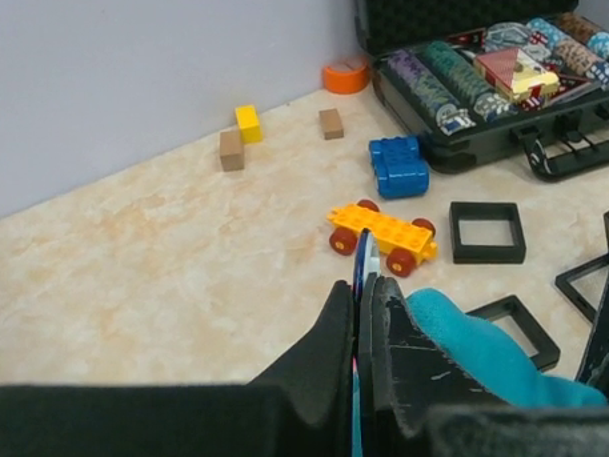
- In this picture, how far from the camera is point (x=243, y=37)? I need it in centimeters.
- 72.3 centimeters or so.
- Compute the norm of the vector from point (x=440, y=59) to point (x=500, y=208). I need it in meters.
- Estimated: 0.244 meters.
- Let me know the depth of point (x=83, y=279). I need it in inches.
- The camera is 23.9 inches from point (x=83, y=279).
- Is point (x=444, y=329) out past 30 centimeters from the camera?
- No.
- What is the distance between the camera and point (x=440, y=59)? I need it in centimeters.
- That's 72.3 centimeters.
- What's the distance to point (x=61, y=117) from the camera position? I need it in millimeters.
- It's roughly 665 millimeters from the lens.
